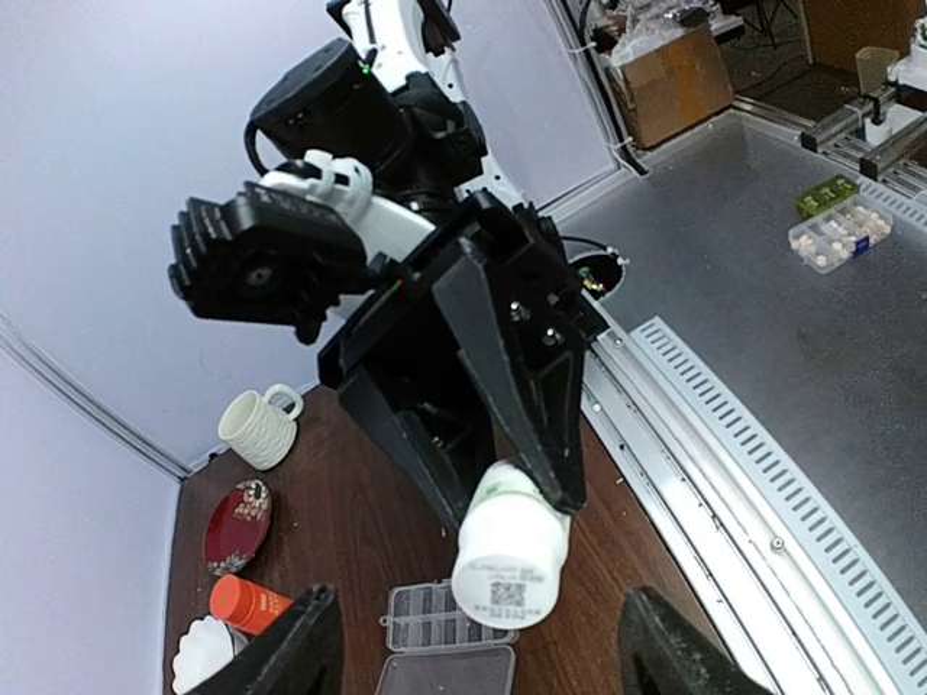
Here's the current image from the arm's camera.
- Measure the sideways offset of the small white bottle located at [513, 542] from the jaws.
- 0.7 centimetres to the right
- how much further does the gripper need to advance to be level with the small white bottle located at [513, 542]
- Around 1.8 centimetres
